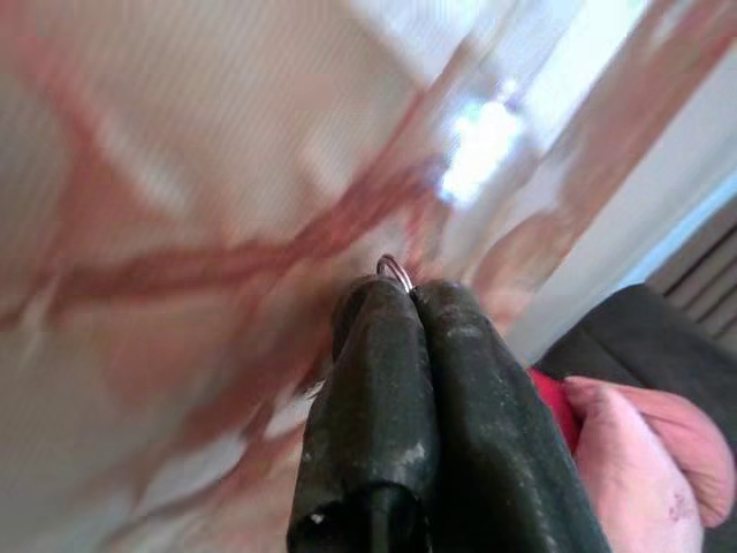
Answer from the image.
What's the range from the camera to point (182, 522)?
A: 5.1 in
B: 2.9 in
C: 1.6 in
A

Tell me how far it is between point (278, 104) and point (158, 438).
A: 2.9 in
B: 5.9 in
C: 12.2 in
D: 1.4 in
A

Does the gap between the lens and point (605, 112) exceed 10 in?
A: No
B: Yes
A

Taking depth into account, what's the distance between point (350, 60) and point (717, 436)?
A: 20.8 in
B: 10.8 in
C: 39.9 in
C

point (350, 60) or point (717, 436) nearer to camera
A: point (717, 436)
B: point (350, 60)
B

